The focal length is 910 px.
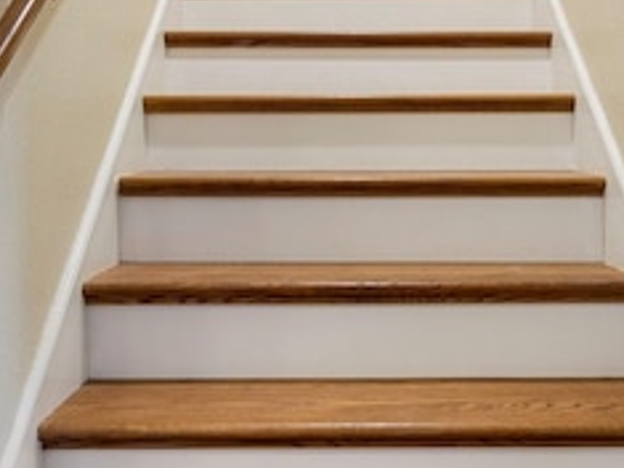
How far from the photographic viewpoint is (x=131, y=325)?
1.78 meters

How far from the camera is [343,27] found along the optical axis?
263cm

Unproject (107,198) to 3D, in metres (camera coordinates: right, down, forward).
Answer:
(-0.43, -0.08, 1.94)

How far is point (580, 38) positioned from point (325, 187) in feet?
2.60

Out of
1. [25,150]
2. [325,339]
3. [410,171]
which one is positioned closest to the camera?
[25,150]

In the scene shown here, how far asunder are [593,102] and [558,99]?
135 millimetres

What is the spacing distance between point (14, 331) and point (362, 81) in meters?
1.28

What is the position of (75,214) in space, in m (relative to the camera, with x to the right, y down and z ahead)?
(-0.45, -0.04, 1.77)

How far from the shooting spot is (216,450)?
153cm

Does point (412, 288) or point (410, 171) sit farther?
point (410, 171)

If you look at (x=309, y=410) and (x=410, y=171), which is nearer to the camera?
(x=309, y=410)

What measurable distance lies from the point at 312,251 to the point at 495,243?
40 centimetres

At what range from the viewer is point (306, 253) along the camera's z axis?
6.59 ft

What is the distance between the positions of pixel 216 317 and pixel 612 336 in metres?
0.75

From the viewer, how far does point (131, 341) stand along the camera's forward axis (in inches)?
70.1

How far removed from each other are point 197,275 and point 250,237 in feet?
0.65

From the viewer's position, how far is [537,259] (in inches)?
79.0

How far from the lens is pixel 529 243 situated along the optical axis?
201 cm

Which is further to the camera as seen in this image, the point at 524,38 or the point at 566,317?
the point at 524,38

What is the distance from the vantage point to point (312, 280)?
1.75 meters

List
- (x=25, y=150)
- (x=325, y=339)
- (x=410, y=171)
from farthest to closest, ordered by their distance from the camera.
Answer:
(x=410, y=171), (x=325, y=339), (x=25, y=150)

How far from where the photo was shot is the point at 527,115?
2241mm

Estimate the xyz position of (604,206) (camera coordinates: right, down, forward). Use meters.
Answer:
(0.64, -0.06, 1.98)
